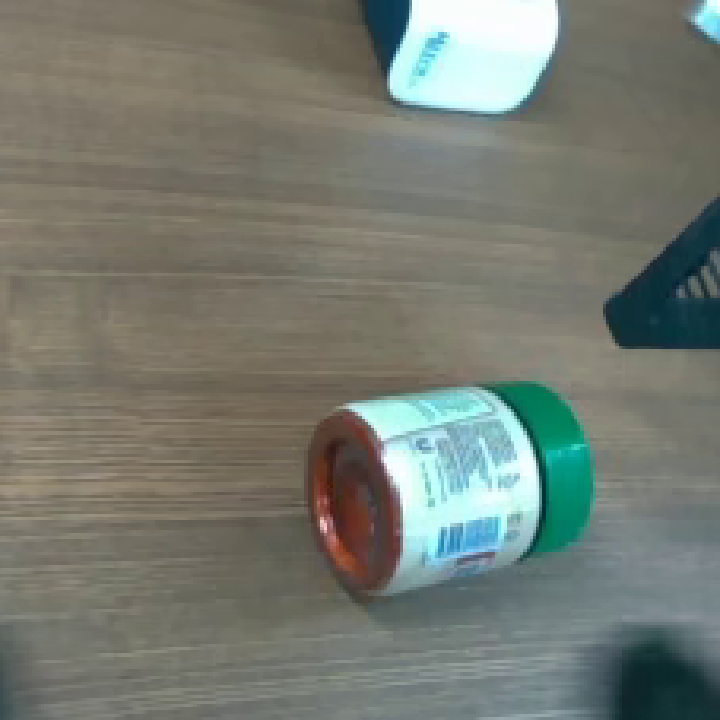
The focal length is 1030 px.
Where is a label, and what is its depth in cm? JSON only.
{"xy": [461, 467], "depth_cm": 33.7}
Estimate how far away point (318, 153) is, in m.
0.498
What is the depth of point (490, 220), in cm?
51.7
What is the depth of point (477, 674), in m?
0.373
